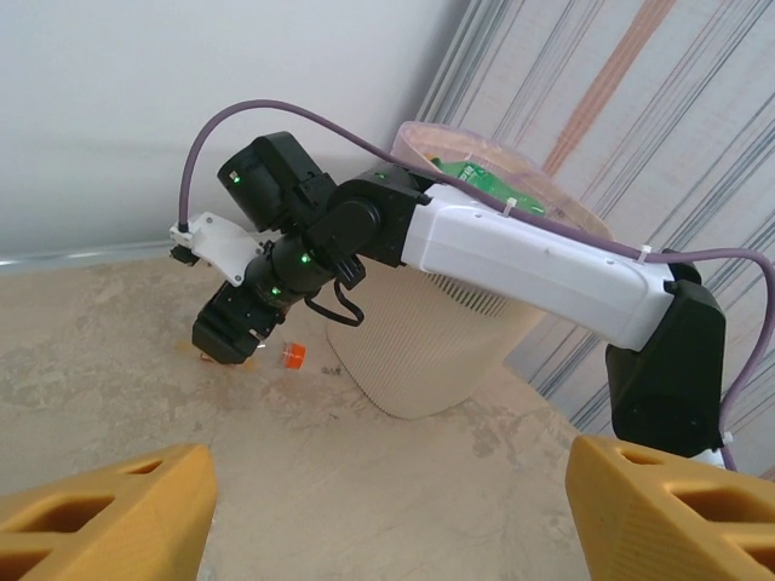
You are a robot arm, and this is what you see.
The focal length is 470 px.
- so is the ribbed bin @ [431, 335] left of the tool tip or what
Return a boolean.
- False
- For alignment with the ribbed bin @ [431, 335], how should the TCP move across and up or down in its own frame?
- Right: 2.0in; down: 8.1in.
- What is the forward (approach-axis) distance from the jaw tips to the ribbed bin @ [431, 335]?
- 14.9in.
